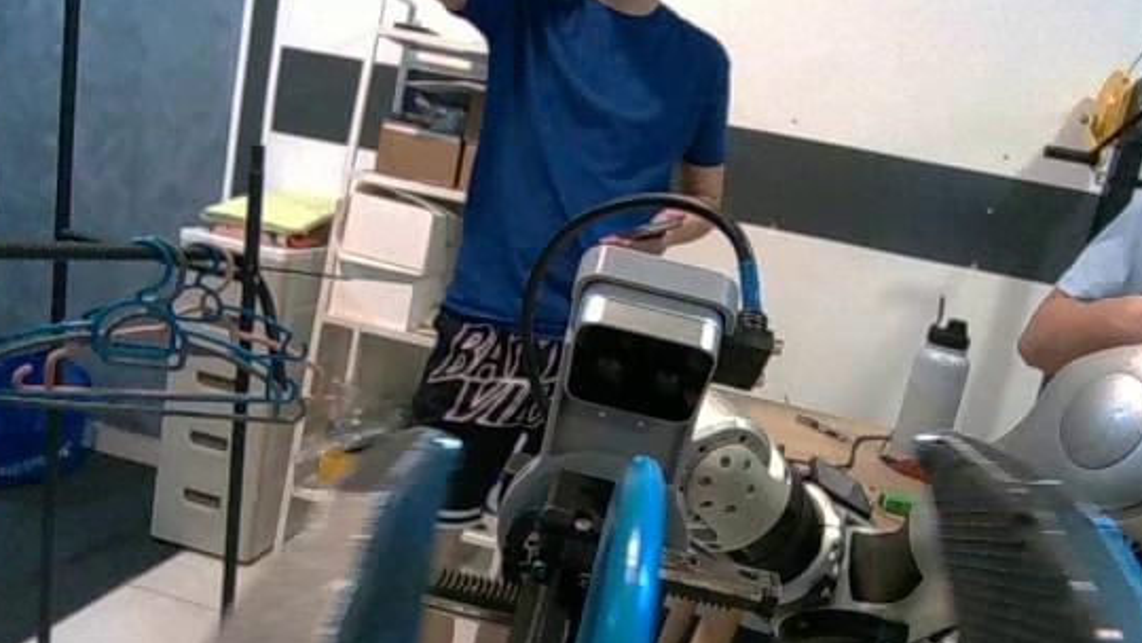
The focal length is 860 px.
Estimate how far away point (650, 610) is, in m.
0.106
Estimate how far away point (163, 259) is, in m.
0.890
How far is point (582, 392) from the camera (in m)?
0.272
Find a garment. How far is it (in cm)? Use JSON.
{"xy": [603, 96], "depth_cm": 116.9}
